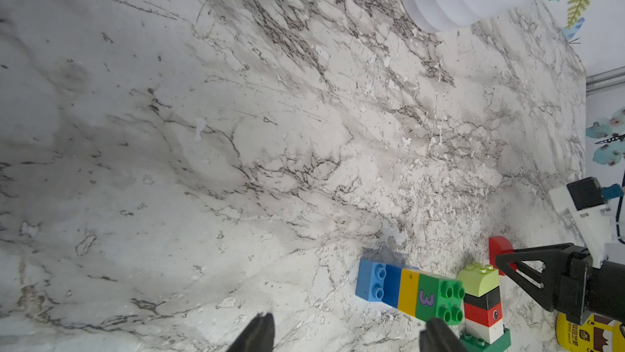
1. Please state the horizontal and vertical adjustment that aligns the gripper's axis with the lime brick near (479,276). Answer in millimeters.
It's 161 millimeters to the right and 159 millimeters down.
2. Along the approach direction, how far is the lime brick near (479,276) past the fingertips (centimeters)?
It's 17.5 centimeters.
